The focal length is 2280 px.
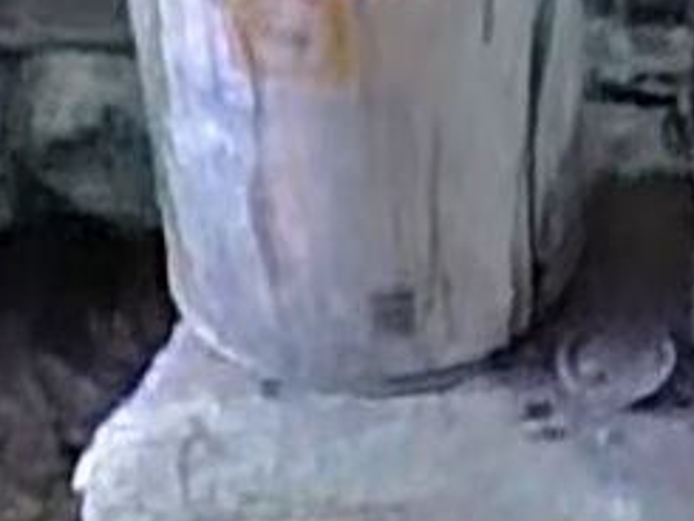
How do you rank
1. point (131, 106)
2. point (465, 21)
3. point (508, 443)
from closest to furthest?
1. point (465, 21)
2. point (508, 443)
3. point (131, 106)

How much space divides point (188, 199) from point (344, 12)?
121 millimetres

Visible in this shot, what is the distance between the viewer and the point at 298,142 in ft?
2.639

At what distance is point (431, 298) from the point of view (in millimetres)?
857

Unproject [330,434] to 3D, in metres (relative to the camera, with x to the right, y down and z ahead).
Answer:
(-0.006, 0.066, 0.869)

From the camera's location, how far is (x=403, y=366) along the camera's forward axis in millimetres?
873

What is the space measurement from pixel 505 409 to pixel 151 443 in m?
0.135

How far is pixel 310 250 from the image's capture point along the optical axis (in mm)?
848

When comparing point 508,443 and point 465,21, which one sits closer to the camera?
point 465,21

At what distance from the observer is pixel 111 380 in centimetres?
128.4

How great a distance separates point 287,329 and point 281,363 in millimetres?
14

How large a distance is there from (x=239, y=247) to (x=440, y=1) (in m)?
0.138

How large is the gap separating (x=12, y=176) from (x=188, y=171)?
11.63 inches

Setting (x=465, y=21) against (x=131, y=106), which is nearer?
(x=465, y=21)

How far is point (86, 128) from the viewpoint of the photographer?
3.572ft

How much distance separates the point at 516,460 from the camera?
0.844m

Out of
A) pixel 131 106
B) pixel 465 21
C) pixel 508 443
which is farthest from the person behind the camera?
pixel 131 106

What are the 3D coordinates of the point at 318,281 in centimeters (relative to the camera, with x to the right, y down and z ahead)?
(-1.0, 0.8, 85.4)

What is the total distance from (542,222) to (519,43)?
0.090 m

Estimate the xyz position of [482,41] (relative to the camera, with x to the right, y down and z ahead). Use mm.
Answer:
(46, -75, 782)

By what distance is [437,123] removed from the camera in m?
0.801

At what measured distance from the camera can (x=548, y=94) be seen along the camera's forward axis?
80.5 centimetres

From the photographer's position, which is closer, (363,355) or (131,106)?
(363,355)
